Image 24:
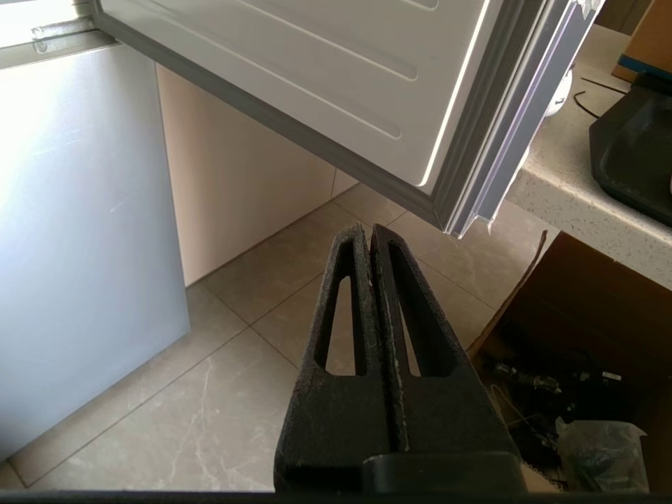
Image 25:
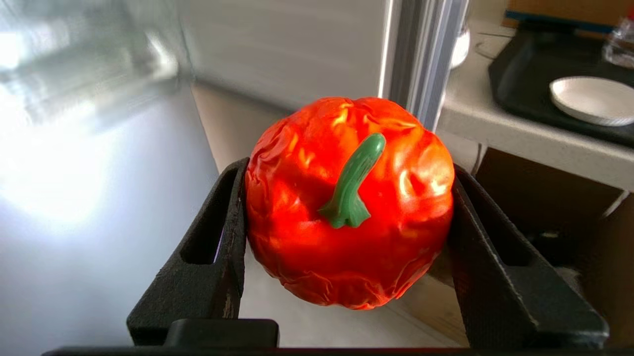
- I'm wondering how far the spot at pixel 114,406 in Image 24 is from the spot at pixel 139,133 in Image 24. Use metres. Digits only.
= 0.669
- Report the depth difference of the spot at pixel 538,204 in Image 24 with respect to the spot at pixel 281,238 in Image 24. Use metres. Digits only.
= -1.028
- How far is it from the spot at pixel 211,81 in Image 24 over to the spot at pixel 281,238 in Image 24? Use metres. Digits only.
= 0.973
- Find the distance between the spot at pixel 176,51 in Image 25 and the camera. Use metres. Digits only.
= 0.553
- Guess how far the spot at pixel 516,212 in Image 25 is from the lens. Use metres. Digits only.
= 1.279
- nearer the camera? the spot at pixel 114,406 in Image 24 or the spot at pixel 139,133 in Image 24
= spot at pixel 139,133 in Image 24
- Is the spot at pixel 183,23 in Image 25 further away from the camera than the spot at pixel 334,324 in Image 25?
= no
